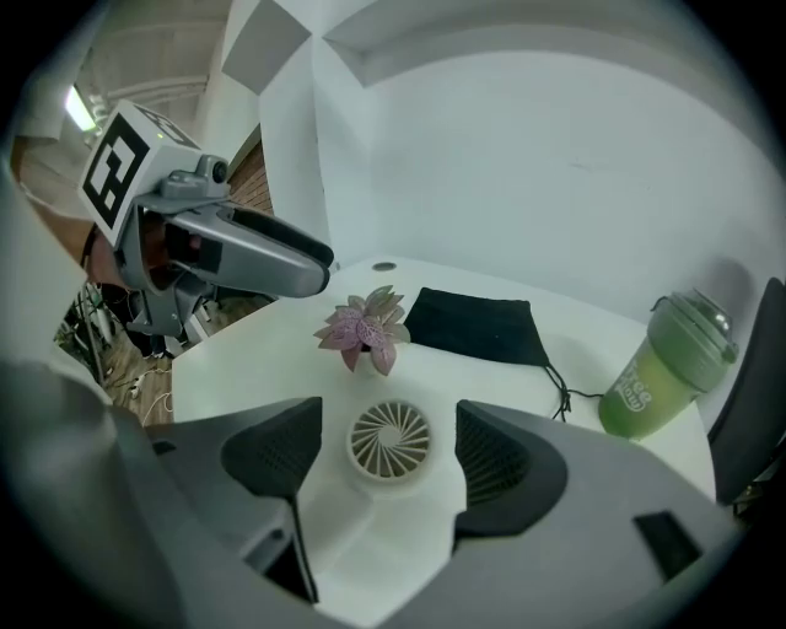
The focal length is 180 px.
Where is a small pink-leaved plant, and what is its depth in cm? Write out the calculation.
Pixel: (364, 322)
Opposite edges: (345, 361), (396, 295)
Apparent size = sqrt((396 - 345)**2 + (361 - 295)**2) = 83 px
True size ~ 7.8 cm
Distance from the camera = focal length * true size / apparent size = 180 * 7.8 / 83 = 16.9 cm
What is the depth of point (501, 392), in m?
0.176
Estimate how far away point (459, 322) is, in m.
0.272
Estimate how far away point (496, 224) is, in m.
0.415
